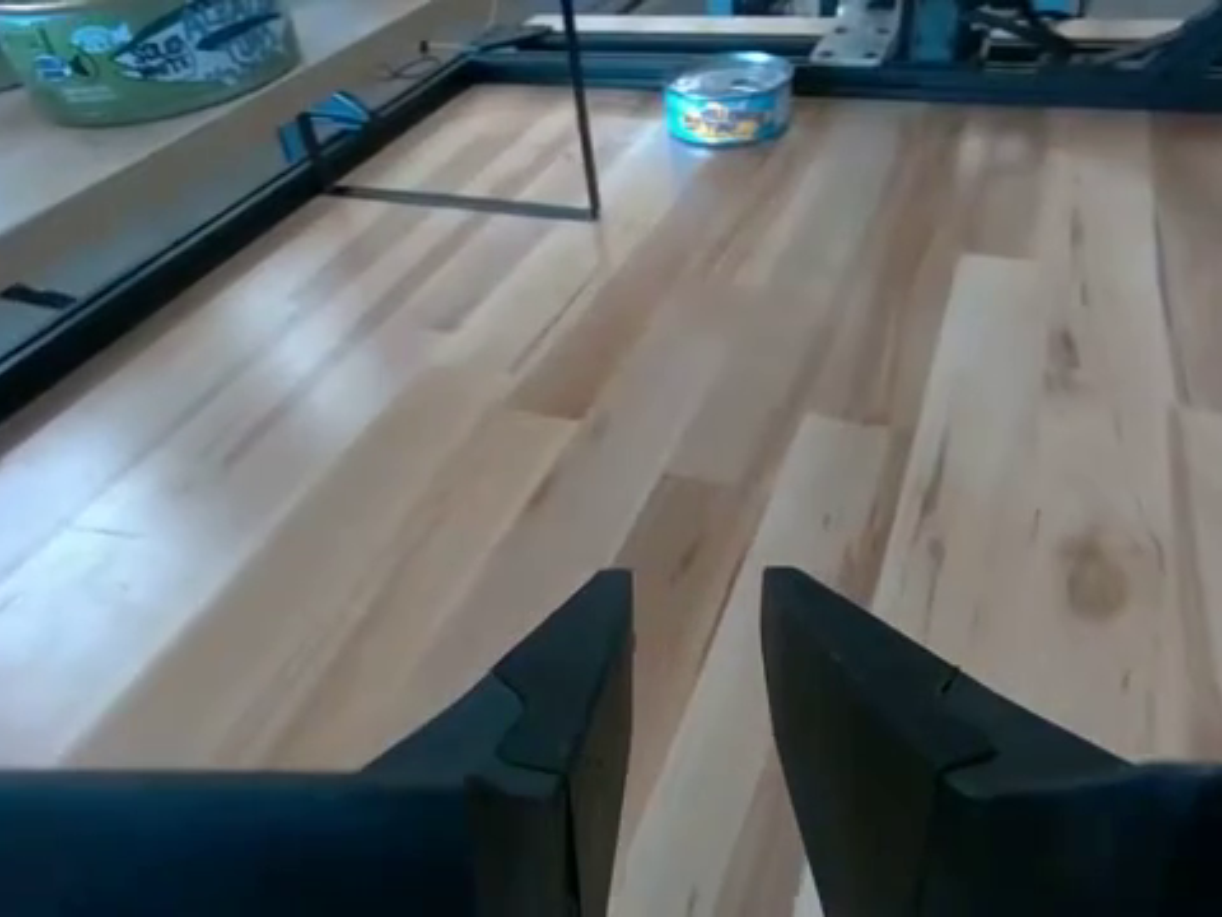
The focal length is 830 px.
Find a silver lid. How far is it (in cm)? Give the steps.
Pixel: (737, 75)
Opposite edges: (675, 79), (789, 70)
Apparent size = sqrt((789 - 675)**2 + (79 - 70)**2) = 114 px
Real size ~ 7.5 cm
Depth = focal length * real size / apparent size = 830 * 7.5 / 114 = 54.6 cm
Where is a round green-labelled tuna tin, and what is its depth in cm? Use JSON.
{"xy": [126, 62], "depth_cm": 23.1}
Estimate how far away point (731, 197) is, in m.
0.485
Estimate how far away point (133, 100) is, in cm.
23.8
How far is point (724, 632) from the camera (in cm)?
26.3
